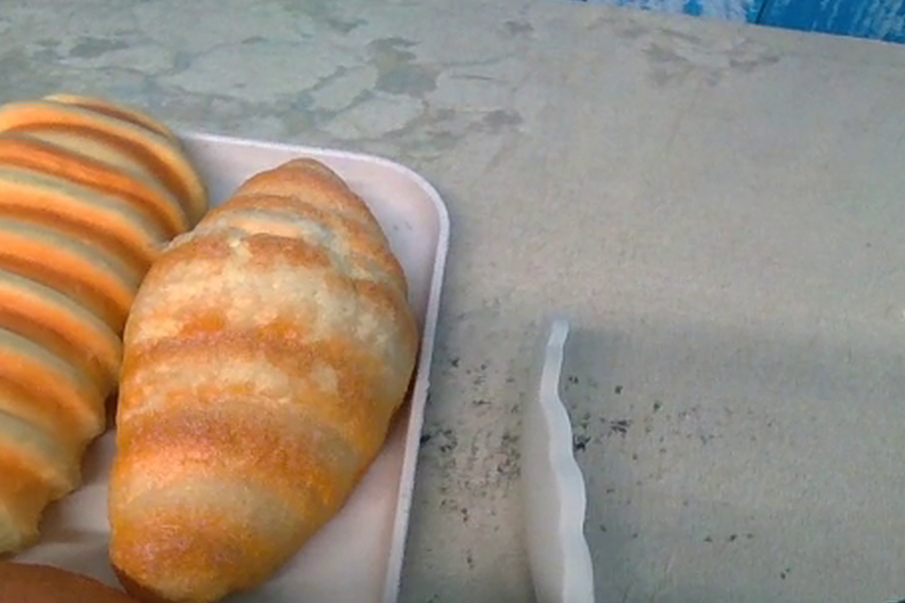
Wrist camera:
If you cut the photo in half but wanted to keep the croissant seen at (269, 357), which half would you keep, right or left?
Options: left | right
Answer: left
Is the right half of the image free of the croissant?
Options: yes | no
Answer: yes
